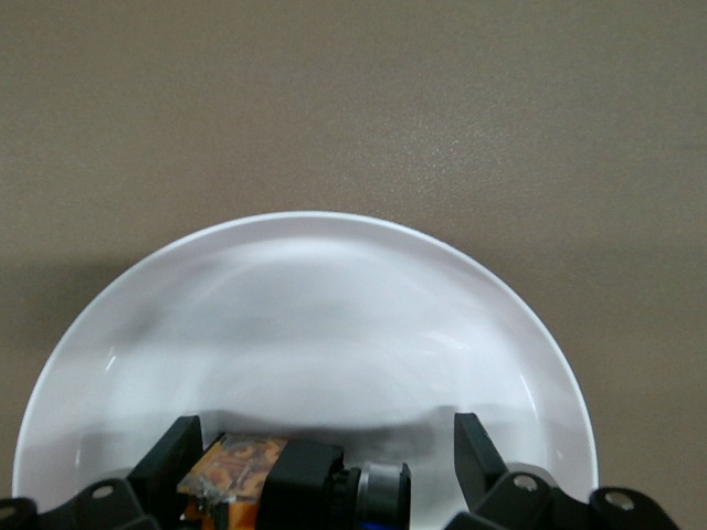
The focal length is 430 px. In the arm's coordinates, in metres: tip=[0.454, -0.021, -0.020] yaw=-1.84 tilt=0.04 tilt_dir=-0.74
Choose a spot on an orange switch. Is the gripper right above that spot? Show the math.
Orange switch: pixel (289, 481)
Going straight down, the gripper lands at: (327, 422)
Error right in the picture ≈ -0.008 m
Error up in the picture ≈ 0.004 m
Picture right, in the arm's axes = (cos(yaw), sin(yaw)) = (cos(-1.84), sin(-1.84)) = (-0.266, -0.964)
Picture up, in the arm's axes = (-sin(yaw), cos(yaw)) = (0.964, -0.266)
Move = error right * picture right + error up * picture up = -0.008 * (-0.266, -0.964) + 0.004 * (0.964, -0.266) = (0.006, 0.007) m
Target = tip + move = (0.454, -0.021) + (0.006, 0.007) = (0.460, -0.014) m
Length of the move = sqrt(0.006^2 + 0.007^2) = 0.009 m
Lined up (within 0.02 m)? 0.009 < 0.02, so yes
